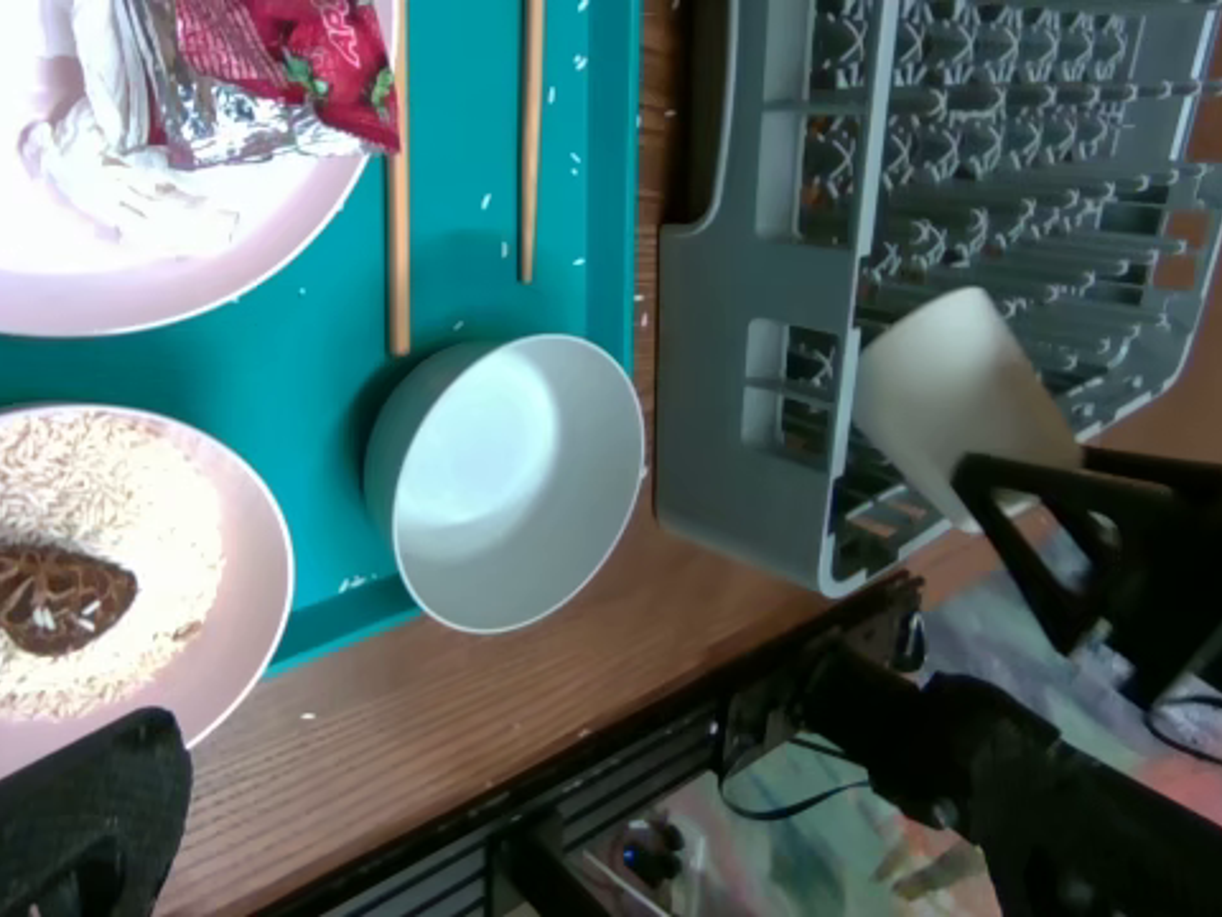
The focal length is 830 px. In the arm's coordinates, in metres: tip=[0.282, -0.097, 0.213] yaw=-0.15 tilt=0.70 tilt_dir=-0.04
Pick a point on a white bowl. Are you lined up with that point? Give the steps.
White bowl: at (507, 447)
Where the gripper would land if it went straight down: (122, 358)
Error right in the image: about 0.140 m
Error up in the image: about -0.062 m
Image right, in the arm's axes = (cos(yaw), sin(yaw)) = (cos(-0.15), sin(-0.15)) = (0.989, -0.149)
Image up, in the arm's axes = (-sin(yaw), cos(yaw)) = (0.149, 0.989)
Move = error right * image right + error up * image up = 0.140 * (0.989, -0.149) + (-0.062) * (0.149, 0.989) = (0.129, -0.082) m
New position = tip + move = (0.282, -0.097) + (0.129, -0.082) = (0.411, -0.179) m
Length of the move = sqrt(0.129^2 + (-0.082)^2) = 0.153 m
Lined up (within 0.02 m)? 0.153 >= 0.02, so no
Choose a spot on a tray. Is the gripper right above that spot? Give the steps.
Tray: at (273, 373)
Where the gripper would land if it went straight down: (122, 358)
Error right in the image: about 0.045 m
Error up in the image: about -0.012 m
Image right, in the arm's axes = (cos(yaw), sin(yaw)) = (cos(-0.15), sin(-0.15)) = (0.989, -0.149)
Image up, in the arm's axes = (-sin(yaw), cos(yaw)) = (0.149, 0.989)
Move = error right * image right + error up * image up = 0.045 * (0.989, -0.149) + (-0.012) * (0.149, 0.989) = (0.043, -0.019) m
New position = tip + move = (0.282, -0.097) + (0.043, -0.019) = (0.325, -0.116) m
Length of the move = sqrt(0.043^2 + (-0.019)^2) = 0.047 m
Lined up (within 0.02 m)? 0.047 >= 0.02, so no
